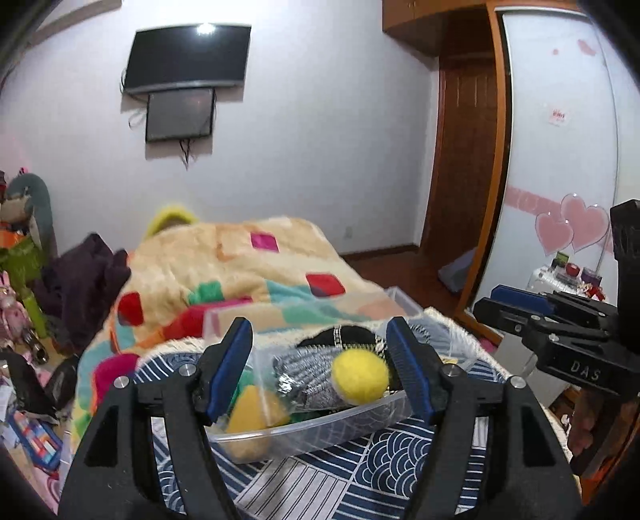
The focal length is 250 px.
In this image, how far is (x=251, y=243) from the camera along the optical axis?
718mm

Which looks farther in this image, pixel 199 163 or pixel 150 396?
pixel 199 163

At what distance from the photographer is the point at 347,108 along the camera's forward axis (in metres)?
1.479

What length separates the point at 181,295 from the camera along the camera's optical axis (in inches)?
20.59

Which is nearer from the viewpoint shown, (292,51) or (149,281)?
(149,281)

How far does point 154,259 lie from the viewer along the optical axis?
591mm

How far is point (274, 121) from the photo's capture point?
1.304 meters

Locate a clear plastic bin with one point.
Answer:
(320, 430)

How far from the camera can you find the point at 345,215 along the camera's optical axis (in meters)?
1.843

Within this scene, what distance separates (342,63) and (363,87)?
244 mm

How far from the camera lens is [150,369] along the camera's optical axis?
231 mm

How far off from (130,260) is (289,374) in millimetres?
690

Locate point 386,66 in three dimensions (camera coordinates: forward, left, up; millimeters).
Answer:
(1453, -518, 1515)

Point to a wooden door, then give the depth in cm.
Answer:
[459, 168], 174.3 cm

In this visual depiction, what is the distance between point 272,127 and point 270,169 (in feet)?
0.858

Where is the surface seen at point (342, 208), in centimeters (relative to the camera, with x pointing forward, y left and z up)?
(179.9, -16.4, 37.5)

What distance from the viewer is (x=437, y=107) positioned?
1.778 metres

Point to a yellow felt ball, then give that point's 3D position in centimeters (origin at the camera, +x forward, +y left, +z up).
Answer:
[361, 379], at (16.0, -2.9, -8.7)

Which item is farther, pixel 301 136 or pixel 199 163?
pixel 301 136

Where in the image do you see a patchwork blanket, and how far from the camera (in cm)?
(239, 272), 59.3 cm

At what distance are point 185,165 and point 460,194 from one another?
6.680ft
